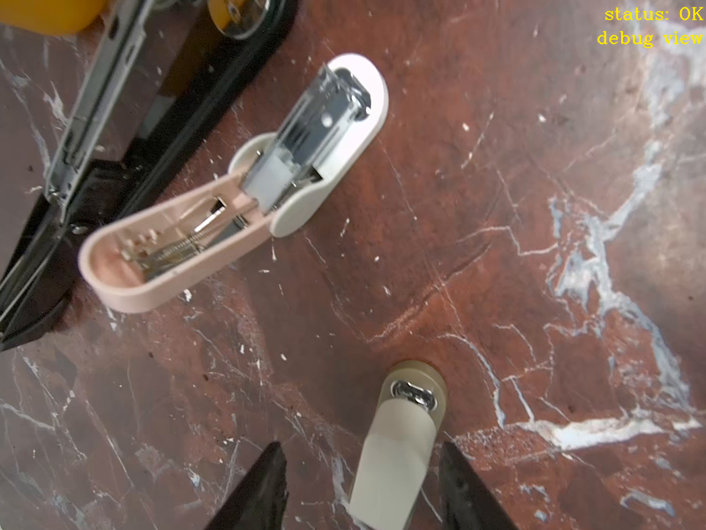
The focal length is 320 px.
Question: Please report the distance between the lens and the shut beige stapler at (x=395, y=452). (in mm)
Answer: The shut beige stapler at (x=395, y=452) sits about 103 millimeters away.

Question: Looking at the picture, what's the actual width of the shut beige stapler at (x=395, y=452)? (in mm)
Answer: My estimate is 22 millimeters.

